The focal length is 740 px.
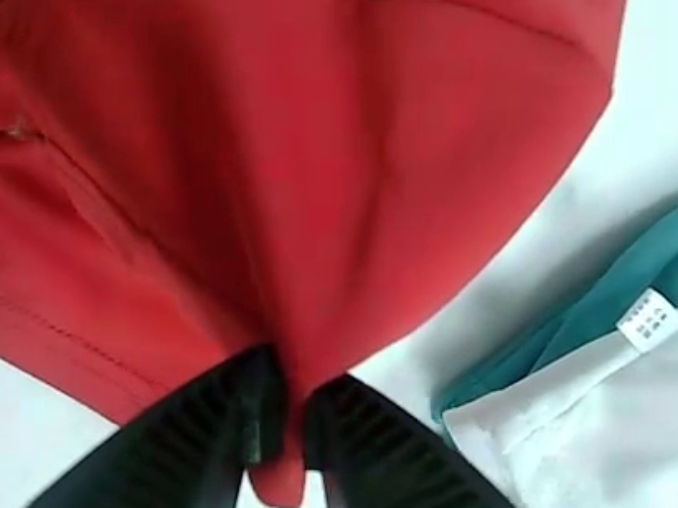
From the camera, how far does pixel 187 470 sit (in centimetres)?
10.0

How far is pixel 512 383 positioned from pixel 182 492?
0.156m

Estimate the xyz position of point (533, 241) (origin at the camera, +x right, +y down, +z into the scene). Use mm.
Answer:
(62, -4, 237)

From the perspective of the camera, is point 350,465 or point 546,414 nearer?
point 350,465

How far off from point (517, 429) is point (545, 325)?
0.141ft

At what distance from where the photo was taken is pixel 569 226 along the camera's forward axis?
0.781 feet

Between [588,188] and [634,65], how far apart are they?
3.9 cm

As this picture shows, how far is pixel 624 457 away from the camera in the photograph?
0.678 feet

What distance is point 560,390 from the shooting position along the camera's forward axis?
21.0 centimetres

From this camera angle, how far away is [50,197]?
195 mm

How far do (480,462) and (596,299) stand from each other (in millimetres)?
62

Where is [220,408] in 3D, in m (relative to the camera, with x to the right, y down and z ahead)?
(-0.019, 0.024, 0.116)

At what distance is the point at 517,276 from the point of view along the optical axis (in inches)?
9.40

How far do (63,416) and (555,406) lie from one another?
0.470 feet

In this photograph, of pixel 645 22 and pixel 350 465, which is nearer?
pixel 350 465

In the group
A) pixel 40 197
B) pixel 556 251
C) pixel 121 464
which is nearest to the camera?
pixel 121 464

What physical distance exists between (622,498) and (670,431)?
0.023 meters

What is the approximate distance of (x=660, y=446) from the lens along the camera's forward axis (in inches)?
8.04

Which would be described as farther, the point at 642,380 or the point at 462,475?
the point at 642,380

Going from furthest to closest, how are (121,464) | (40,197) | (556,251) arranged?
1. (556,251)
2. (40,197)
3. (121,464)

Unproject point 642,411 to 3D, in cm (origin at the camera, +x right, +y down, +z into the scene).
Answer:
(8.3, 4.3, 20.5)

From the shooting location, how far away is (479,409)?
0.721 feet

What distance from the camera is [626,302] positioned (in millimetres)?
226
